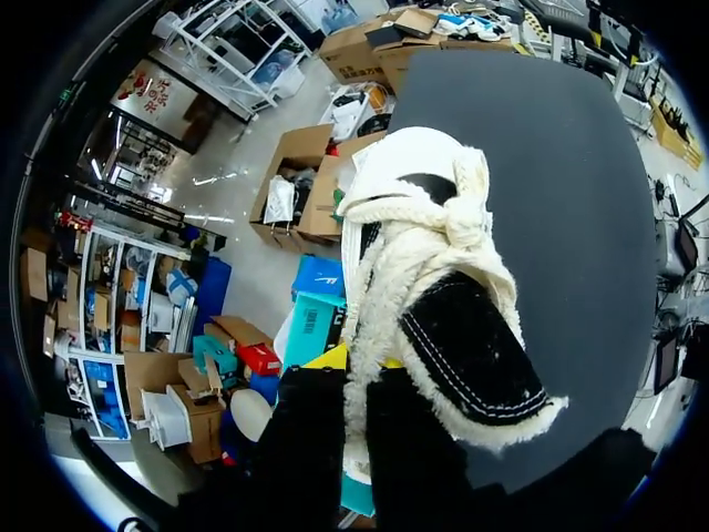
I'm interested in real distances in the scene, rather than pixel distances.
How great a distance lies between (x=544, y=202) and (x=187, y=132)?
4240 millimetres

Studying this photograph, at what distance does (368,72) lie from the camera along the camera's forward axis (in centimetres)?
132.4

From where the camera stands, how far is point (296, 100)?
7.065 feet

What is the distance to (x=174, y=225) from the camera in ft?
5.908

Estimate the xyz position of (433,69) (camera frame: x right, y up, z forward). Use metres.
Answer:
(0.226, 0.561, 0.490)

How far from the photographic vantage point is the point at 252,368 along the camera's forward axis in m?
1.201

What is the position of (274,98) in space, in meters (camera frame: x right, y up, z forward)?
(-1.038, 2.037, 2.295)

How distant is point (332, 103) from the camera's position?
54.44 inches

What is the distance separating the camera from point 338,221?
1.025 meters

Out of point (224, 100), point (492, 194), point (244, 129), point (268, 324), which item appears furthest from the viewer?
point (244, 129)

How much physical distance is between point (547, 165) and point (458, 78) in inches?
13.74

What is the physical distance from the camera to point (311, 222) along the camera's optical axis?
1101mm

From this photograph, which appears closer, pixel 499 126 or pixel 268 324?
pixel 499 126

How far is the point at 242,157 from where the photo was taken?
91.99 inches

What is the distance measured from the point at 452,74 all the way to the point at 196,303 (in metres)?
2.217

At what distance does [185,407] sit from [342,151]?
1.811 meters

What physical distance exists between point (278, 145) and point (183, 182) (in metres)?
2.835

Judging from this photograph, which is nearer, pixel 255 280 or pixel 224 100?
pixel 255 280

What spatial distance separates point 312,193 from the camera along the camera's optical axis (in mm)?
1134

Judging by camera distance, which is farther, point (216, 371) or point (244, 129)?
point (244, 129)

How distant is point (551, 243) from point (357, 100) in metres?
1.420

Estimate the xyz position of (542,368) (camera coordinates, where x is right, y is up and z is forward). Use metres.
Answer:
(0.307, -0.179, 0.265)

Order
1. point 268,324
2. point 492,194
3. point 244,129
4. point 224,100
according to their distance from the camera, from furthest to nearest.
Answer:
1. point 244,129
2. point 224,100
3. point 268,324
4. point 492,194
